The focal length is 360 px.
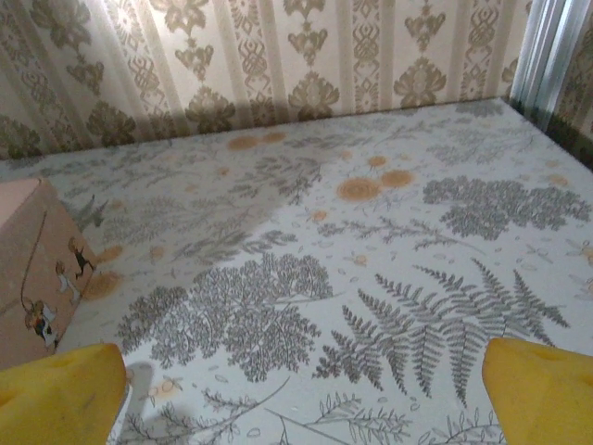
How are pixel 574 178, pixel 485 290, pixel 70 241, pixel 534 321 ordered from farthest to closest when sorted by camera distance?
pixel 574 178
pixel 70 241
pixel 485 290
pixel 534 321

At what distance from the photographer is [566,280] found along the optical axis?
0.243 m

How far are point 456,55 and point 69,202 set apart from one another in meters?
0.497

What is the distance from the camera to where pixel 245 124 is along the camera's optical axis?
19.88 inches

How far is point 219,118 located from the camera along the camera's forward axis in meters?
0.498

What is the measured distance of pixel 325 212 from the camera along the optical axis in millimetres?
331

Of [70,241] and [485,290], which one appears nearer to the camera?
[485,290]

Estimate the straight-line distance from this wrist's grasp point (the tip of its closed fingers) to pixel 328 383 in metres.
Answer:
0.130

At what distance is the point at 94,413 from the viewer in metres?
0.082

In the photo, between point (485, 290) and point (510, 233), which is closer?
point (485, 290)

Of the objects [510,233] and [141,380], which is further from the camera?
[510,233]

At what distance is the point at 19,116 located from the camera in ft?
1.598

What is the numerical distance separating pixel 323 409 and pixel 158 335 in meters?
0.124

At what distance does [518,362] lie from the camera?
0.262ft

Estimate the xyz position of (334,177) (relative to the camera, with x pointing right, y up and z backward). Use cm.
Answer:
(3.7, 4.6, -37.4)

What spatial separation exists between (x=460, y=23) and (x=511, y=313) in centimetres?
36.7

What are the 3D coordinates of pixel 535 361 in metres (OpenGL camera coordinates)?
(0.050, -0.029, -0.075)

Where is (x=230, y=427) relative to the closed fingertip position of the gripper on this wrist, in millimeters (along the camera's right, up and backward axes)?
(-39, -77, -103)

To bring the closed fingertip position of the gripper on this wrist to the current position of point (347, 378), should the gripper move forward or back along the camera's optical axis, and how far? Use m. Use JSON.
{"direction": "forward", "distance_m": 0.116}

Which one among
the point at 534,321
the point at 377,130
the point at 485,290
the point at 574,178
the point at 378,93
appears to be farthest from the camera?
the point at 378,93

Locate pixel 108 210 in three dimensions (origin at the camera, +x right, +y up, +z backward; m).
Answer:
(-0.200, 0.012, -0.377)

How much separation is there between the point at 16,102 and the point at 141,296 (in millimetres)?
388

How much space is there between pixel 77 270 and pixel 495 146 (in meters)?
0.415

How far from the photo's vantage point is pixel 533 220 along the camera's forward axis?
0.954 ft

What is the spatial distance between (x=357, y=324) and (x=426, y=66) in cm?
37.3

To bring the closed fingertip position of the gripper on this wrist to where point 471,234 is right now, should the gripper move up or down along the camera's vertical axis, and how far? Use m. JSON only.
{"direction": "up", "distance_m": 0.026}

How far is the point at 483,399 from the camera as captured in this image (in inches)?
7.53
